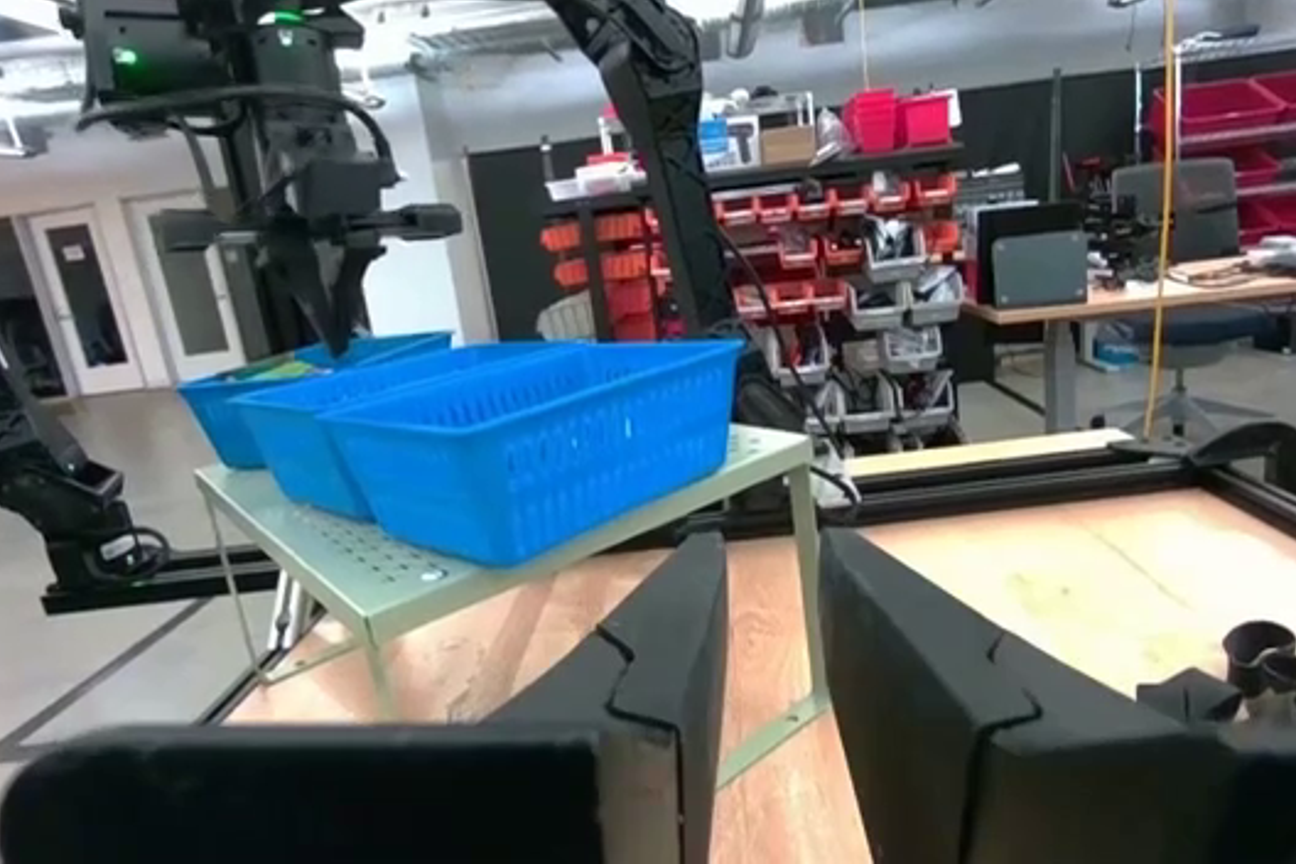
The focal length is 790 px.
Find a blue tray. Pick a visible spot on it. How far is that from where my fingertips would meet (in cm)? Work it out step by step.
Where the fingertips would meet: pixel (768, 562), depth ≈ 10.9 cm
Blue tray: pixel (509, 455), depth ≈ 26.4 cm
Ahead = object depth - fingertip depth = 26.4 - 10.9 = 15.5 cm
Right of the fingertips ≈ -7.1 cm
Down from the fingertips ≈ -0.9 cm
Straight-line distance = sqrt(ahead^2 + right^2 + down^2) = sqrt(15.5^2 + (-7.1)^2 + (-0.9)^2) = 17.1 cm
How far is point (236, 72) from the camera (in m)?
0.477
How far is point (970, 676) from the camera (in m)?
0.065
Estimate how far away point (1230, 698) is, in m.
0.359
